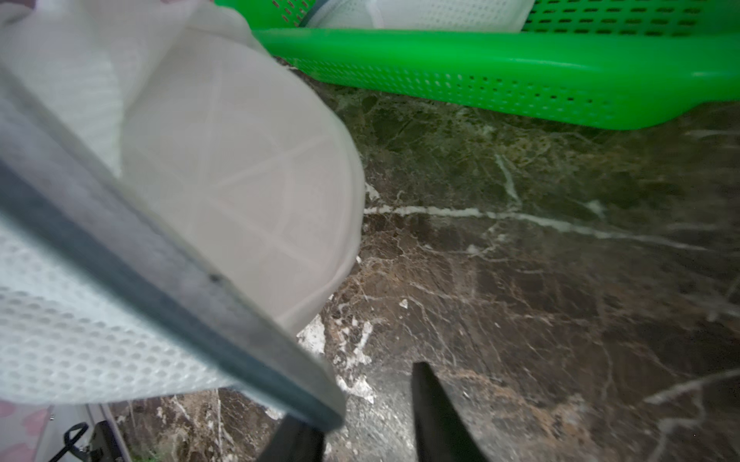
* **gripper lateral delta to the basket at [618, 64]:** 7.6 cm right.
* **the basket depth along approach from the jaw tips:** 3.1 cm.
* **the basket vertical misalignment, end effector frame:** 9.5 cm up.
